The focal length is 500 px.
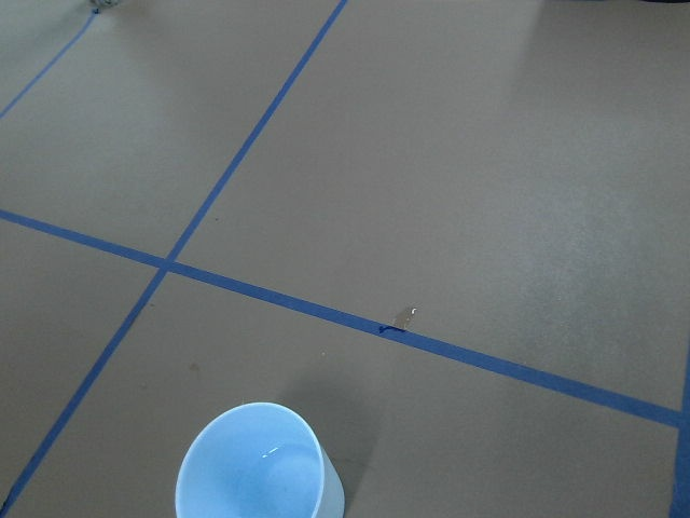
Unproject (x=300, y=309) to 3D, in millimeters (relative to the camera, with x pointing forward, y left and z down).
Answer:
(381, 34, 40)

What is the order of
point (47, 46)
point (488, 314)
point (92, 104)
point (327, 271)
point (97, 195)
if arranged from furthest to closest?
point (47, 46)
point (92, 104)
point (97, 195)
point (327, 271)
point (488, 314)

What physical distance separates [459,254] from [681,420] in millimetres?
169

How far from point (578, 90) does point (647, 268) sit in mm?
182

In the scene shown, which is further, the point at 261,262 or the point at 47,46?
the point at 47,46

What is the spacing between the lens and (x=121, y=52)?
671mm

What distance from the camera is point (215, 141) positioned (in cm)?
51.8

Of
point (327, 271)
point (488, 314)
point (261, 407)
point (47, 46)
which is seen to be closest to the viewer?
point (261, 407)

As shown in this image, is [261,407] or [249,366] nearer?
[261,407]

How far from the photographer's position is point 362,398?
1.090 feet

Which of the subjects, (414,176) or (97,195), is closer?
(414,176)

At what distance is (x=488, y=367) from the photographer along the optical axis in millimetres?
323

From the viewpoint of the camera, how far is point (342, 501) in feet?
0.961

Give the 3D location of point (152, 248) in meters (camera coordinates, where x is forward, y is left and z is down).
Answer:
(0.456, 0.176, -0.008)

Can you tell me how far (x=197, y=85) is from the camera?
1.907ft

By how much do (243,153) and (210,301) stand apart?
0.165m

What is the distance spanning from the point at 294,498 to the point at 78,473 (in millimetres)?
169

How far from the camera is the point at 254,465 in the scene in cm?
30.4

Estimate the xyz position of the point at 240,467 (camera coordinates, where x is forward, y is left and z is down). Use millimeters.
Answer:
(295, 62, 125)

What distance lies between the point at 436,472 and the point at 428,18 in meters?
0.458

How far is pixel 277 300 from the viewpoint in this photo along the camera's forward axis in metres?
0.391

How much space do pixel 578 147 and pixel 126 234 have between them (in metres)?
0.409

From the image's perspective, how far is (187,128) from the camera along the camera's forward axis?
541mm
